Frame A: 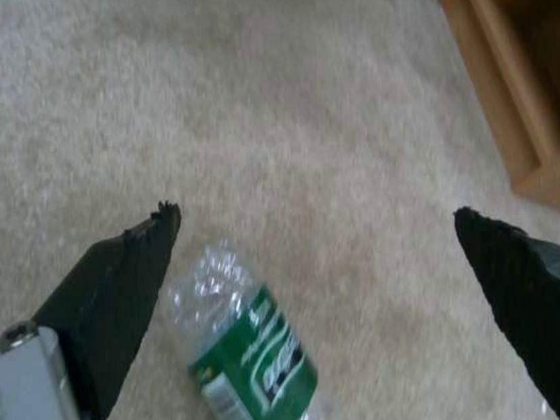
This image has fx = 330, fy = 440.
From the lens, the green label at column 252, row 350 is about seventeen centimetres away.
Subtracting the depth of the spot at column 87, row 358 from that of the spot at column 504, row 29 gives sixty-five centimetres.
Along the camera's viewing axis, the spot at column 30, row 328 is seven centimetres out.
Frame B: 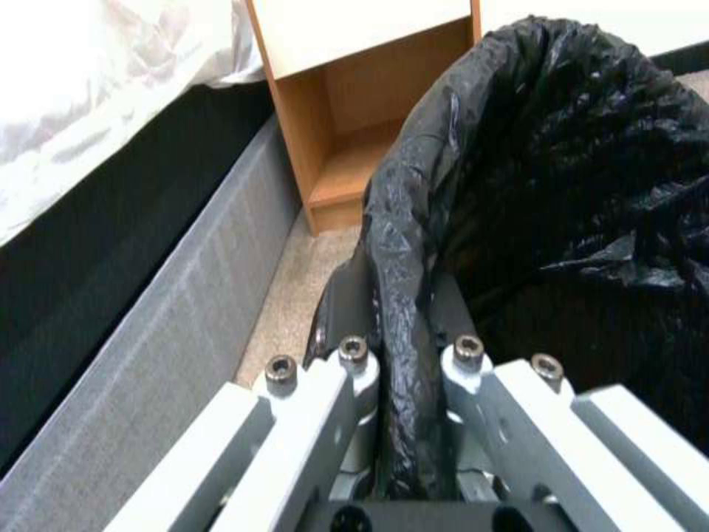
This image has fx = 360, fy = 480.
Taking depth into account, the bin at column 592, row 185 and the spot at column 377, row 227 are thirteen centimetres apart.
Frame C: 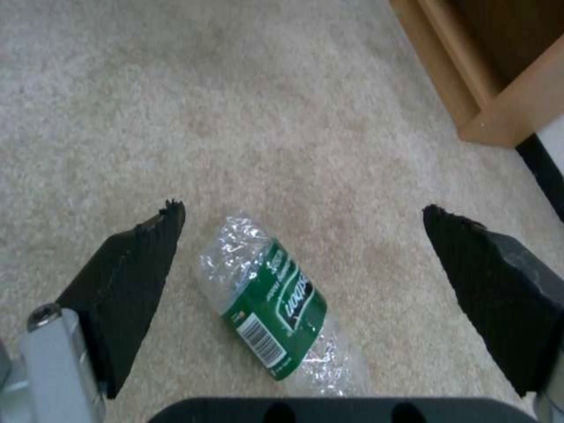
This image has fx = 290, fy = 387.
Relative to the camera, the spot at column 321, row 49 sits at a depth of forty-nine centimetres.
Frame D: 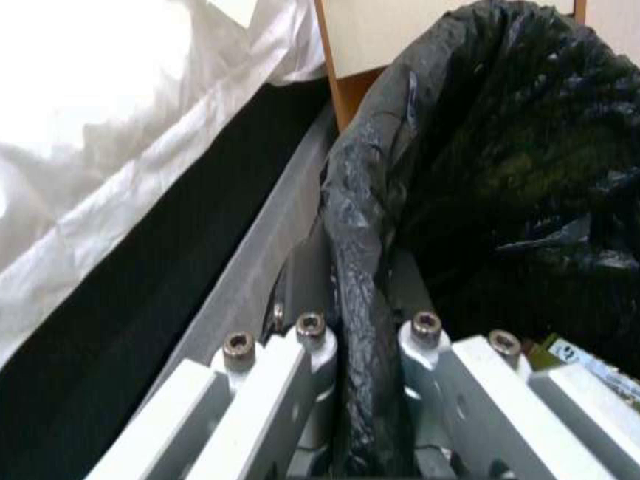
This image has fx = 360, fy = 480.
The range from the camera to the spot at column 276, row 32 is fifty-two centimetres.
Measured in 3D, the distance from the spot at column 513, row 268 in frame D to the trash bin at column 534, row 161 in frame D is five centimetres.
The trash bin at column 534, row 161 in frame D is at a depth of eighteen centimetres.
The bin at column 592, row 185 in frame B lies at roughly eighteen centimetres from the camera.
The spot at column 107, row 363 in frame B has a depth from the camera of forty-two centimetres.
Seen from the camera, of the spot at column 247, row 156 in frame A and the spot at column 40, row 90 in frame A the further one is the spot at column 247, row 156 in frame A.
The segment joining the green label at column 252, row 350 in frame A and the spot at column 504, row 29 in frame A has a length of eighty-four centimetres.
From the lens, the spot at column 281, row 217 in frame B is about eighty-four centimetres away.
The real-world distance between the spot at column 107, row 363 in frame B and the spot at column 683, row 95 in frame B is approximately fifty-three centimetres.
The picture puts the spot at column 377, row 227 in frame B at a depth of eleven centimetres.
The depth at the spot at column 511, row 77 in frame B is fifteen centimetres.
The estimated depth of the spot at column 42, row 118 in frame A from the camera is twenty-two centimetres.
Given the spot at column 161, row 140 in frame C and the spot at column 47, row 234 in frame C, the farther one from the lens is the spot at column 161, row 140 in frame C.
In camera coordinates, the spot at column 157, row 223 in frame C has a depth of ten centimetres.
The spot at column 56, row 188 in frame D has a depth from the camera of twenty-six centimetres.
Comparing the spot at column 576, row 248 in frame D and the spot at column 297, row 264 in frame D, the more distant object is the spot at column 576, row 248 in frame D.
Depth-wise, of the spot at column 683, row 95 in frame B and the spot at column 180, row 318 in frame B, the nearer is the spot at column 683, row 95 in frame B.
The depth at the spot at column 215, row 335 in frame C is twenty-two centimetres.
